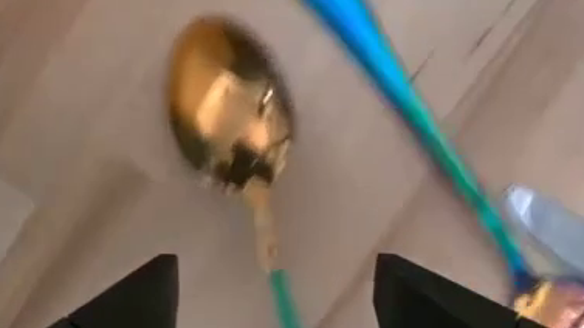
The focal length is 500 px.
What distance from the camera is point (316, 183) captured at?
0.155 metres

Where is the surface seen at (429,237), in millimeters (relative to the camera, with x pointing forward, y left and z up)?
(162, -43, -23)

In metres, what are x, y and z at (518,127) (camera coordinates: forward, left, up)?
(0.165, -0.069, 0.011)

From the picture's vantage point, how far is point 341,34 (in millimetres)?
154

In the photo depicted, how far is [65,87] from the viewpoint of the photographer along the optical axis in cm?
14.1

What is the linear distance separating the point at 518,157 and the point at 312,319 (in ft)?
0.269

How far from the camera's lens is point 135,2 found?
0.472ft

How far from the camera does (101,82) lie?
0.143m

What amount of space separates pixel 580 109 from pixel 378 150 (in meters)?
0.065

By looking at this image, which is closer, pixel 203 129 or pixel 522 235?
pixel 203 129

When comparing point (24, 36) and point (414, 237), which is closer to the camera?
point (24, 36)

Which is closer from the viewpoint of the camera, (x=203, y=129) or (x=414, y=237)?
(x=203, y=129)

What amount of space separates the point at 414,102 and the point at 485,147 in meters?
0.027

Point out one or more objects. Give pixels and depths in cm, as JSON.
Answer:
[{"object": "matt pale wood table", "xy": [90, 81], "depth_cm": 14.2}, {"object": "glossy gold metal spoon", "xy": [228, 105], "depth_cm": 14.1}]

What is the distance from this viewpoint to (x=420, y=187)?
16.1 cm

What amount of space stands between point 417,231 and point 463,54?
0.182 feet

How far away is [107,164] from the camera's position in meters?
0.144

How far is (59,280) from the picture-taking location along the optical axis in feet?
0.469
